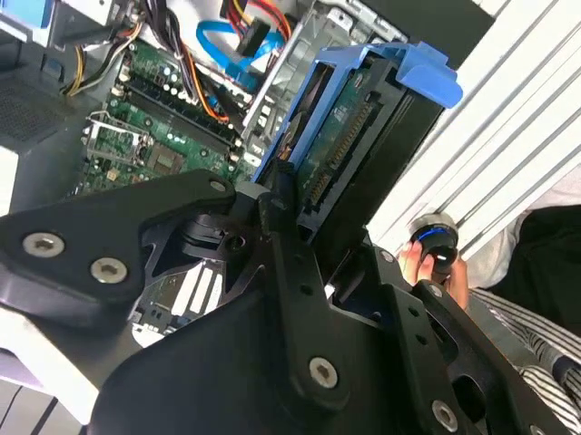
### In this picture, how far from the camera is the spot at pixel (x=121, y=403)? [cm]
roughly 5.2cm

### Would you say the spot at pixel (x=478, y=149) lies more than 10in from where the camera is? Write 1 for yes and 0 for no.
1

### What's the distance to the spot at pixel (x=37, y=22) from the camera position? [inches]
roughly 9.4in

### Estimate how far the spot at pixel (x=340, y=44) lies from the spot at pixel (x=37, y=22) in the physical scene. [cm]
roughly 20.6cm

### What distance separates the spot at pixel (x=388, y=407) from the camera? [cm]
roughly 6.9cm

